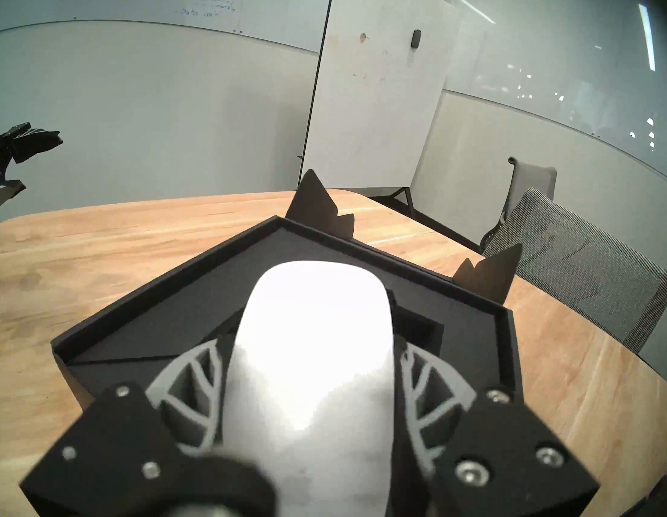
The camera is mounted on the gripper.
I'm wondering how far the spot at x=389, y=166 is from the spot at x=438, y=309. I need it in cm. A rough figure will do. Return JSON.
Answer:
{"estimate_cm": 237}
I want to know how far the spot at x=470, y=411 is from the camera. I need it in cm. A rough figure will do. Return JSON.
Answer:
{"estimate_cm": 7}
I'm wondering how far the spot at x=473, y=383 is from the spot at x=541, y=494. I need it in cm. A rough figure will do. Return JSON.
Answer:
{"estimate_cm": 13}
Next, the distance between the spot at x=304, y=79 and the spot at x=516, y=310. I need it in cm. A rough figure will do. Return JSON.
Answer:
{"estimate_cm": 194}
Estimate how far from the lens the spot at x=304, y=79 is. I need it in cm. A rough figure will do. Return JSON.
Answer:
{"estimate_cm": 187}
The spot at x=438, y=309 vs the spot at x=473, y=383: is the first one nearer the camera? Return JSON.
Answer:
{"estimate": false}
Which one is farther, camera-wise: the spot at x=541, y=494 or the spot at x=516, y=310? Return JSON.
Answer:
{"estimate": "spot at x=516, y=310"}
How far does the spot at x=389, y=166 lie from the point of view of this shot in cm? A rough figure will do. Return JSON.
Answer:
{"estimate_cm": 242}
